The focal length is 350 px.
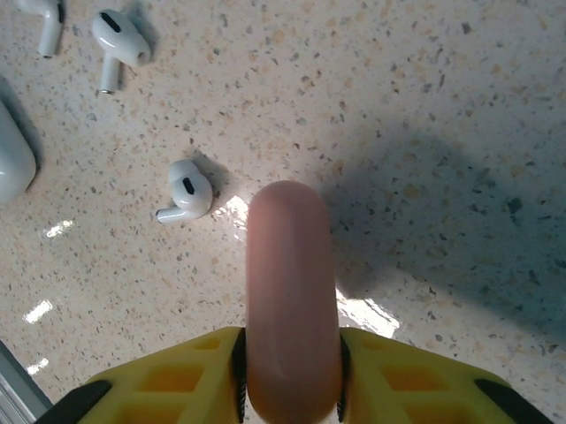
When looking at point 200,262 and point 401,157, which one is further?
point 200,262

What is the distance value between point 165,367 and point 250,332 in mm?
19

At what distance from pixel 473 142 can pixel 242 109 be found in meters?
0.076

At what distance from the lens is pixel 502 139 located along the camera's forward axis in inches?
3.58

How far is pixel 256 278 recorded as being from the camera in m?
0.080

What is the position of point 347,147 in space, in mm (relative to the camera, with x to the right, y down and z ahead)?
(20, -22, 111)

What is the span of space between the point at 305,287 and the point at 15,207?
0.746ft

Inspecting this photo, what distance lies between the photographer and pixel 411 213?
0.106 metres

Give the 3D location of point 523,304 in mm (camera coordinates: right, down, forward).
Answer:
(68, 25, 97)

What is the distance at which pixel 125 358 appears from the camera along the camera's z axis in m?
0.198

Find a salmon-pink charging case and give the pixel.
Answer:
[287,266]

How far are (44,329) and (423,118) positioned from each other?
0.884 feet

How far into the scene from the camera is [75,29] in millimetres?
157

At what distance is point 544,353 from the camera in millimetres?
97

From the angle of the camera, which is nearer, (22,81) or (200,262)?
(200,262)

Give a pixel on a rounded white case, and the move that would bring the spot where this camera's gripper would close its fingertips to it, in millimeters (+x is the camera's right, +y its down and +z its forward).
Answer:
(11, 159), offset (-145, -64, 87)

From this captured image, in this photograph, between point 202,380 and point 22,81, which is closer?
point 202,380

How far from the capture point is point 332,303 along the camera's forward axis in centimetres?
7.9

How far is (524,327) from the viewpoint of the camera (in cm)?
9.8
